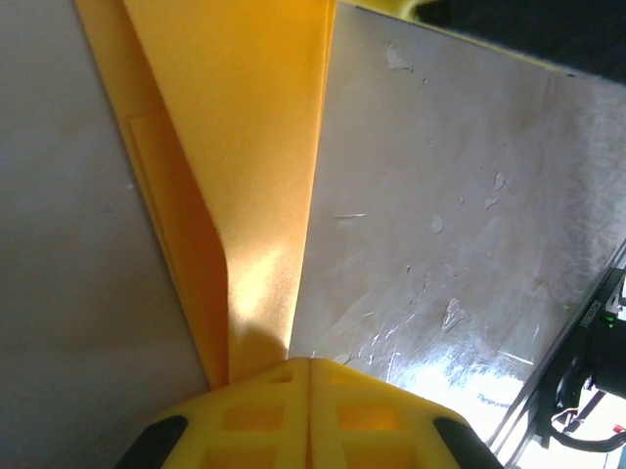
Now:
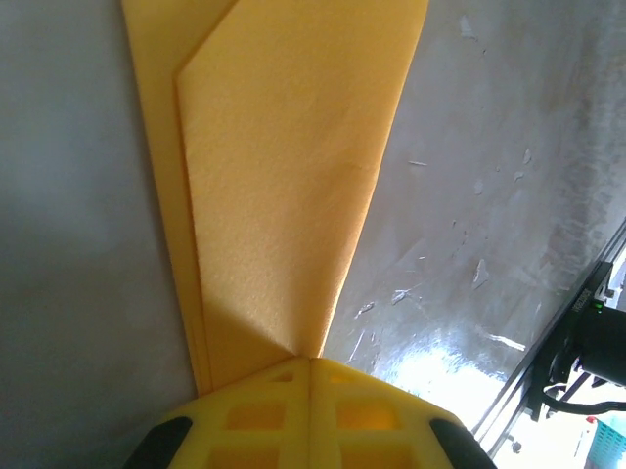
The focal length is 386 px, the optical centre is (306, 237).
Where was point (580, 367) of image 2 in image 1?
[593, 386]
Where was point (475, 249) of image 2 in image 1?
[442, 290]
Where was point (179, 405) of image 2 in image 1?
on the gripper
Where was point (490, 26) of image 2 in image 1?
[429, 53]
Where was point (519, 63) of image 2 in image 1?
[475, 85]
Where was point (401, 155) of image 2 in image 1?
[321, 212]
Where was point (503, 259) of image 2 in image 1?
[481, 292]
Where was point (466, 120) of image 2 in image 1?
[409, 158]
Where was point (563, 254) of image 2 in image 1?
[562, 271]
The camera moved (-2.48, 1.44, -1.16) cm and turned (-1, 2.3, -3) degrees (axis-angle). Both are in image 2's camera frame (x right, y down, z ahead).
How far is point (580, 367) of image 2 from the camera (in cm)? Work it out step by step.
In image 1: (593, 386)
Lens distortion: small
Without the rotation = (593, 386) rotated by (1, -2.3, 3) degrees = (560, 388)
Disparity in y = 388 − 367 = 21 px
Pixels from centre = 388 − 237 = 151 px
Depth = (focal length × move down − pixels from centre × move ahead) ÷ disparity = (386 × 1.44 − 151 × (-1.16)) ÷ 21 = (555.84 − (-175.16)) ÷ 21 = 731 ÷ 21 = 34.8 cm
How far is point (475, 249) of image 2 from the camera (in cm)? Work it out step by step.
In image 1: (442, 290)
Lens distortion: small
Without the rotation = (442, 290) rotated by (1, -2.3, 3) degrees = (422, 289)
Disparity in x = 422 − 475 = -53 px
Pixels from centre = 422 − 306 = 116 px
Depth = (focal length × move right − pixels from centre × move ahead) ÷ disparity = (386 × (-2.48) − 116 × (-1.16)) ÷ (-53) = (-957.28 − (-134.56)) ÷ (-53) = -822.72 ÷ (-53) = 15.5 cm
